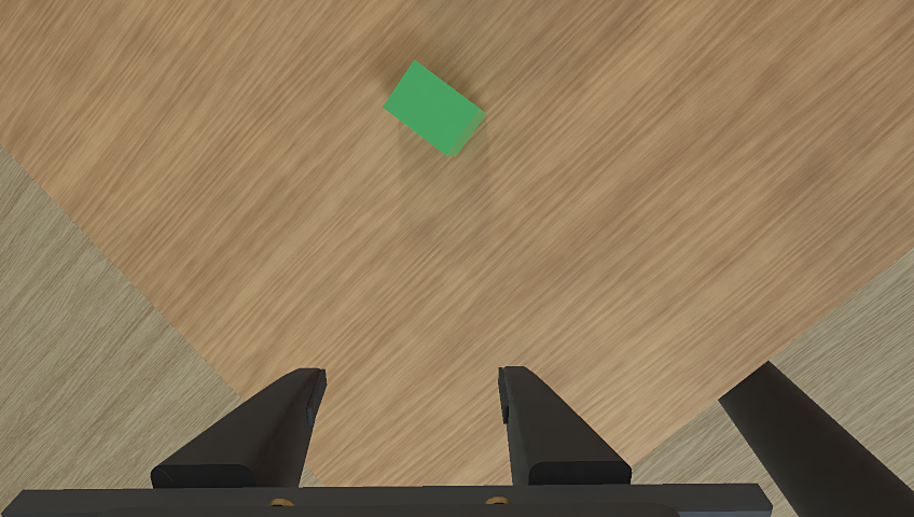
Along its own axes, the gripper should go toward the surface at (x=833, y=85) by 10 in right and 2 in up.
The lateral correction needed for the surface at (x=160, y=112) is to the left.
Lining my fingers up with the surface at (x=230, y=115) takes a sideways move of 6 in left.
